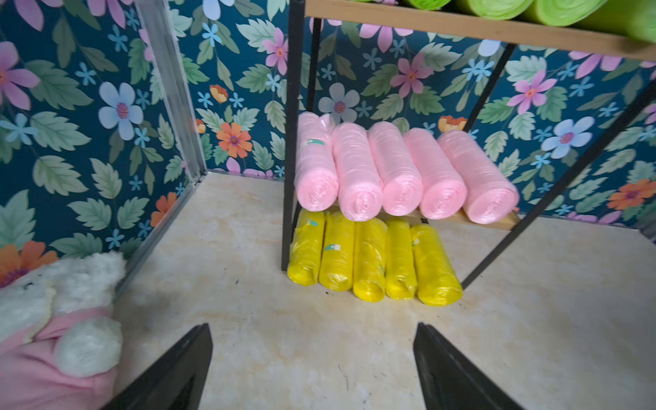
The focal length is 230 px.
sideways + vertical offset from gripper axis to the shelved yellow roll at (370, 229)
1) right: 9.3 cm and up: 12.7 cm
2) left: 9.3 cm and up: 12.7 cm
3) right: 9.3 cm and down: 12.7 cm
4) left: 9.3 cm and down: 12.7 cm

3

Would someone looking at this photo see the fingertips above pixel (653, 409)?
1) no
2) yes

2

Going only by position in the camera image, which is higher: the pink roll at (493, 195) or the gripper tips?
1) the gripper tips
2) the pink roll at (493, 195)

2

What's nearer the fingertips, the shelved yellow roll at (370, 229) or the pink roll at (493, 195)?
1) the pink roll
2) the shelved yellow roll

1

